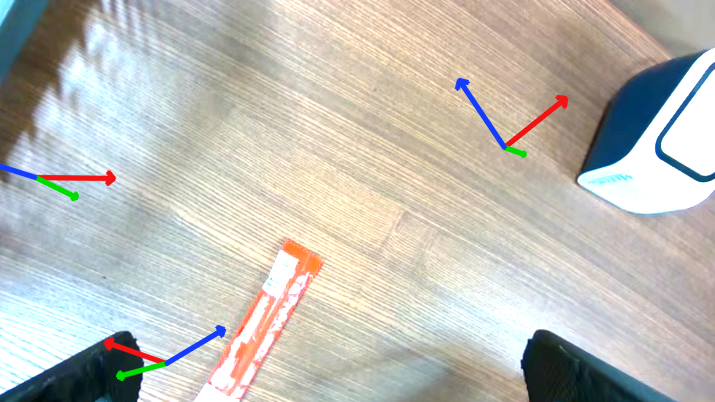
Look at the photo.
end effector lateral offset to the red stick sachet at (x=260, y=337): left: 5.8 centimeters
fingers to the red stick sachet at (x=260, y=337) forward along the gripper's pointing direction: 16.2 centimeters
